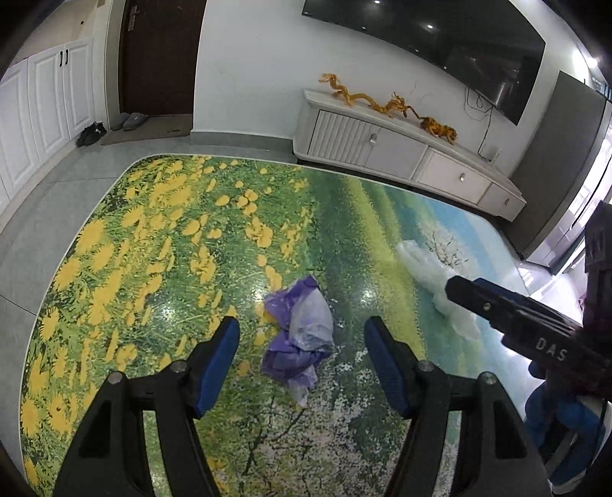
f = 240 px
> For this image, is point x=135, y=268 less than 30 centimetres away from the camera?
Yes
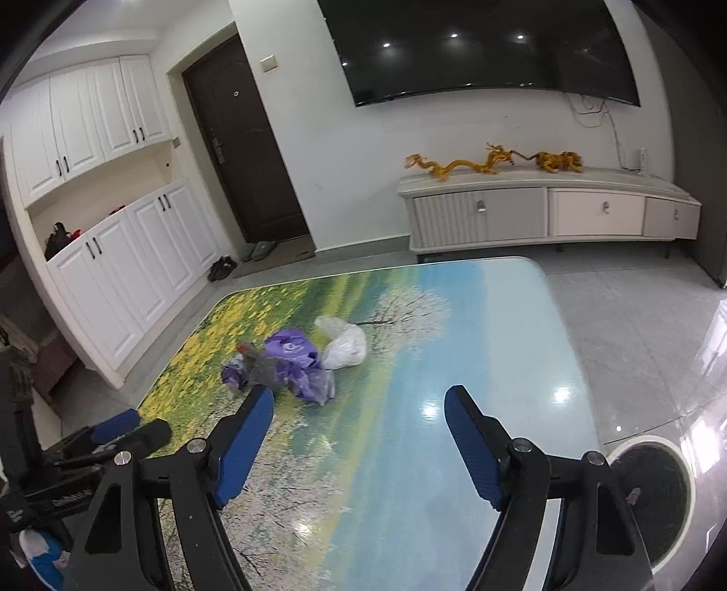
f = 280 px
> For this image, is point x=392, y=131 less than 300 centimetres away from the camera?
Yes
